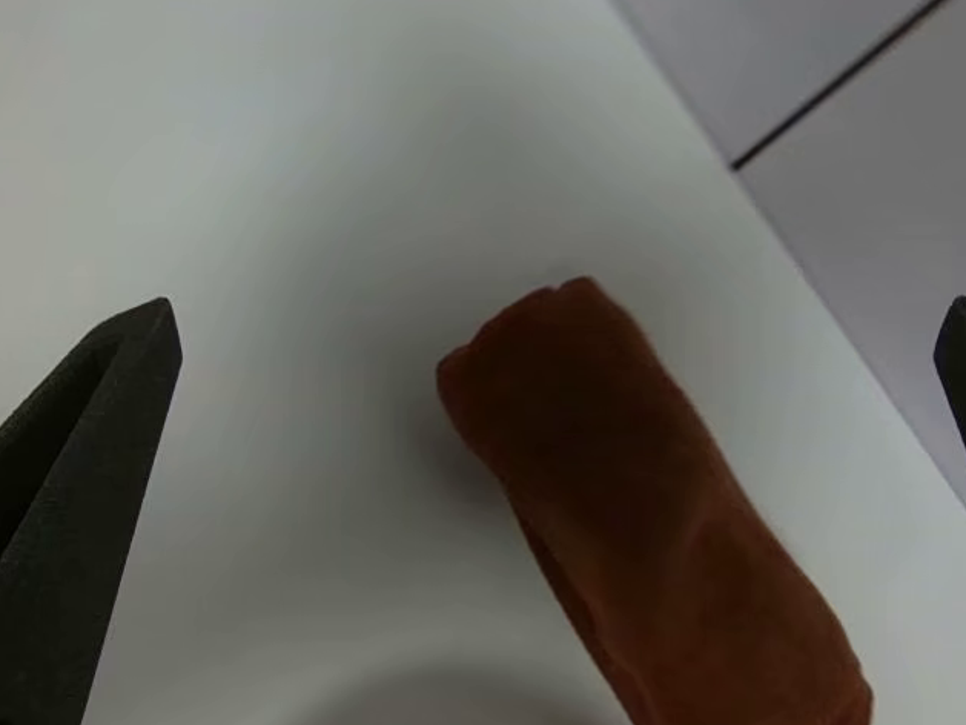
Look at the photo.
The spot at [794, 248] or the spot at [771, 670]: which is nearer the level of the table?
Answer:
spot at [794, 248]
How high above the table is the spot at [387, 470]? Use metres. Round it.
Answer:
0.00
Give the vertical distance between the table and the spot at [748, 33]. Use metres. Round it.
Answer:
0.04
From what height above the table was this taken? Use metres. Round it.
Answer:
0.31
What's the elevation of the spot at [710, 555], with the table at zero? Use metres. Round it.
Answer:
0.05
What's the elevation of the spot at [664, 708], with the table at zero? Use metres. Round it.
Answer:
0.05
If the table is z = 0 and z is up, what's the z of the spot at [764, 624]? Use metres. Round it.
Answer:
0.05
